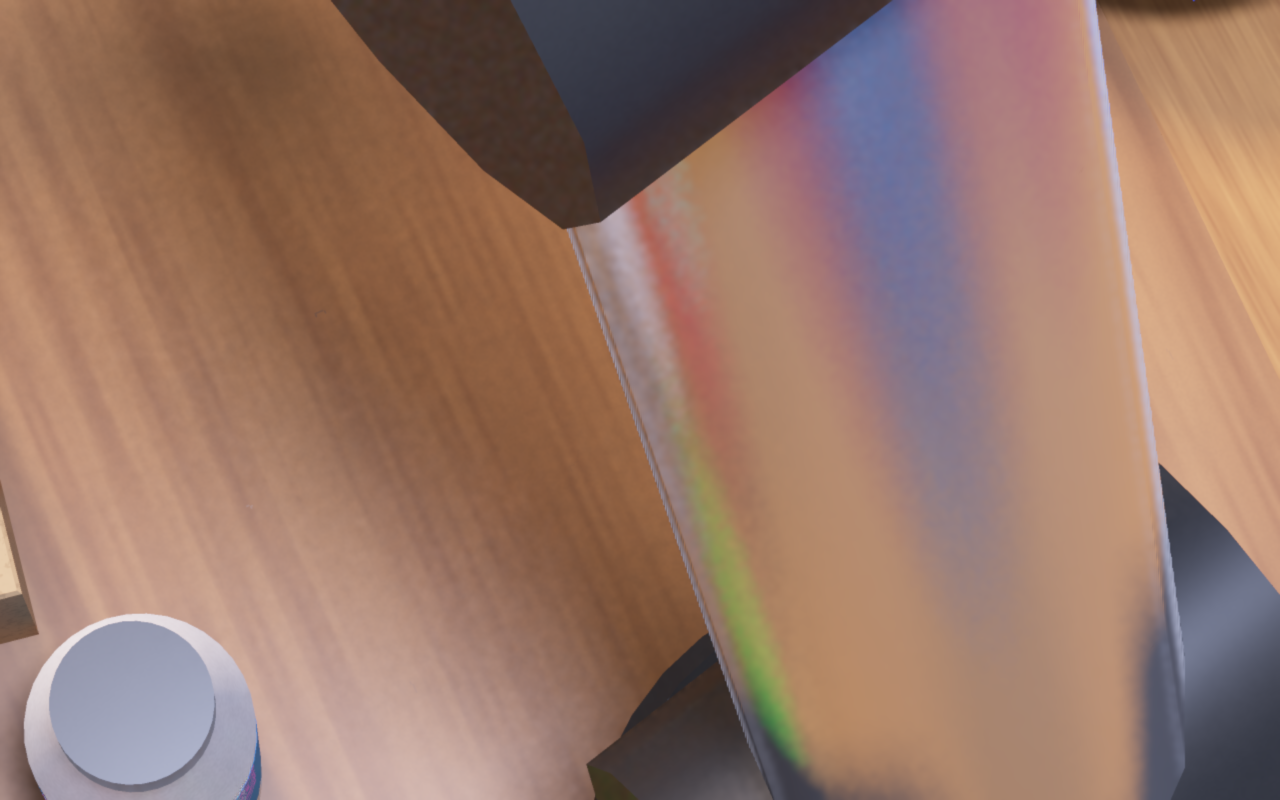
Seen from the camera, the bottle near (142, 716) lies further off than pixel (1127, 380) by about 8.5 in.
The distance from the camera to pixel (387, 464) is 40.4 in.
The distance from the camera to pixel (120, 767) is 34.9 in.
